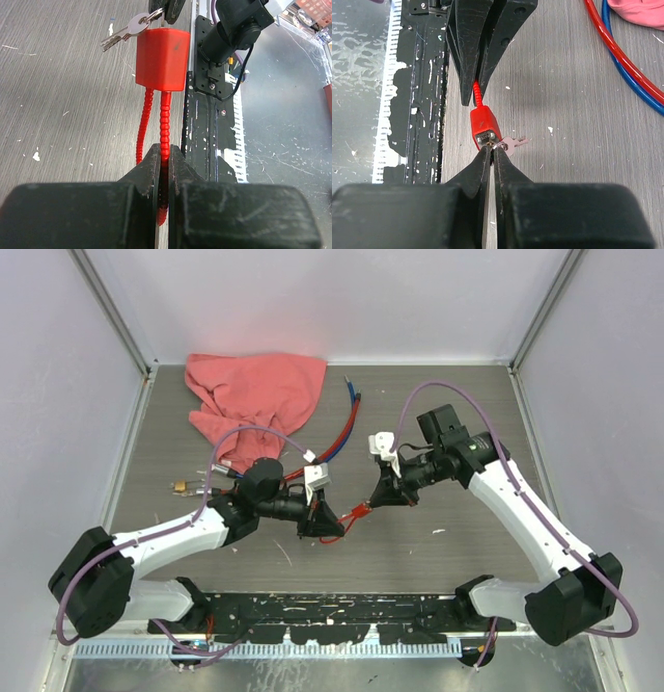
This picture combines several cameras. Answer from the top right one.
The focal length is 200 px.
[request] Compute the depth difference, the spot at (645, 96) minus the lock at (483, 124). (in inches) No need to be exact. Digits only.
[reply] 7
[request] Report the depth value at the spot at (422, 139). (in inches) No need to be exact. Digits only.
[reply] 15
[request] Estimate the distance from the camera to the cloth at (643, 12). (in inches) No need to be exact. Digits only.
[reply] 13
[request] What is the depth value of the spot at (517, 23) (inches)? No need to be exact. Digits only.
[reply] 6
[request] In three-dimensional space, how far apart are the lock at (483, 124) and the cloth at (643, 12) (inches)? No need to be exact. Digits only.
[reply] 15
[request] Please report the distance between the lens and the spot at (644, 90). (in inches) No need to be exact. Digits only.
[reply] 13
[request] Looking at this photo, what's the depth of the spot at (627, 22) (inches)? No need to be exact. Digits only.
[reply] 14
